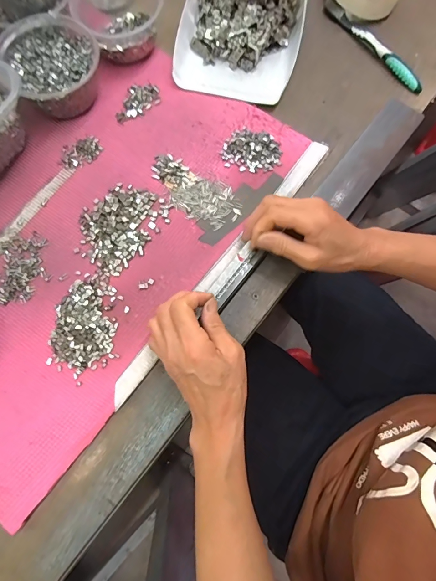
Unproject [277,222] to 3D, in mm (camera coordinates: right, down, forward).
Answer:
(58, -67, 341)

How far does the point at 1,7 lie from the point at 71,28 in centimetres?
9.3

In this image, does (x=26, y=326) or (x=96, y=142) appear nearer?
(x=26, y=326)

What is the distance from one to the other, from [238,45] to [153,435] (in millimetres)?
485

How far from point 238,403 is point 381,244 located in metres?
0.215

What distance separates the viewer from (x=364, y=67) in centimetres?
47.5

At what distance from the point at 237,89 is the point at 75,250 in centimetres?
29.1

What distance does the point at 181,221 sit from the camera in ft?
1.316

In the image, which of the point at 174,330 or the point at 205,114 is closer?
the point at 174,330

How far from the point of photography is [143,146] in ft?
1.403

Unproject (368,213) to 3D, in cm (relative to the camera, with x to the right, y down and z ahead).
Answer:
(48.9, -24.8, 113.7)

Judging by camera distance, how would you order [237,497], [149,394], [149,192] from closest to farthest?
[237,497] < [149,394] < [149,192]

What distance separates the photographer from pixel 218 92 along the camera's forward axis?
17.77 inches

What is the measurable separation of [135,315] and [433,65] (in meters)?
0.508

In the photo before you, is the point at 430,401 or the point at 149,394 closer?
the point at 149,394

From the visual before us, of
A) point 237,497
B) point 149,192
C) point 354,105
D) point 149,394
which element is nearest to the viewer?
point 237,497

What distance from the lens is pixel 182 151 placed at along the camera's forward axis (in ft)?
1.398

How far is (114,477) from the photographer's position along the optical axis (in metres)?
0.335

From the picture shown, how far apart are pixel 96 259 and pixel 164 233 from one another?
0.082 meters

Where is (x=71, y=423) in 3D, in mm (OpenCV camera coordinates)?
(-148, 134, 339)

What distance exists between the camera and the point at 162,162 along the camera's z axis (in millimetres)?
418

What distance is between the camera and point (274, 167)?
41.8 cm

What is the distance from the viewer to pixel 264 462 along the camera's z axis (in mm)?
493
